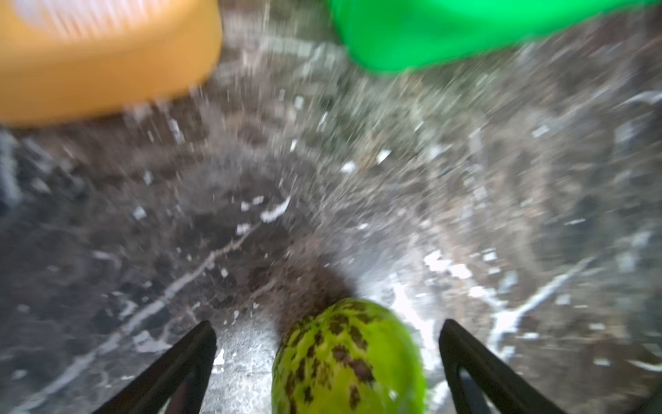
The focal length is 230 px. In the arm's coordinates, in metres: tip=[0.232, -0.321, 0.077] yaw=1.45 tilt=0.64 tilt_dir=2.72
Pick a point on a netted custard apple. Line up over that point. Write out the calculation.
Netted custard apple: pixel (348, 361)
Where the gripper would land: (305, 296)
Error right in the picture ≈ 0.009 m
Error up in the picture ≈ -0.010 m
Picture right, in the arm's axes = (cos(yaw), sin(yaw)) = (cos(1.45), sin(1.45)) = (0.121, 0.993)
Picture up, in the arm's axes = (-sin(yaw), cos(yaw)) = (-0.993, 0.121)
Move = error right · picture right + error up · picture up = 0.009 · (0.121, 0.993) + (-0.010) · (-0.993, 0.121) = (0.011, 0.008) m
Goal = tip + move = (0.232, -0.321) + (0.011, 0.008) = (0.243, -0.313) m
Length of the move = √(0.011² + 0.008²) = 0.014 m
Already lined up (within 0.02 m)? 0.014 < 0.02, so yes
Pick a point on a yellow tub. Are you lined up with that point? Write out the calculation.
Yellow tub: pixel (93, 56)
Where the gripper would land: (305, 296)
Error right in the picture ≈ -0.091 m
Error up in the picture ≈ 0.100 m
Picture right, in the arm's axes = (cos(yaw), sin(yaw)) = (cos(1.45), sin(1.45)) = (0.121, 0.993)
Picture up, in the arm's axes = (-sin(yaw), cos(yaw)) = (-0.993, 0.121)
Move = error right · picture right + error up · picture up = -0.091 · (0.121, 0.993) + 0.100 · (-0.993, 0.121) = (-0.110, -0.078) m
Goal = tip + move = (0.232, -0.321) + (-0.110, -0.078) = (0.122, -0.399) m
Length of the move = √((-0.110)² + (-0.078)²) = 0.135 m
Lined up (within 0.02 m)? 0.135 ≥ 0.02, so no
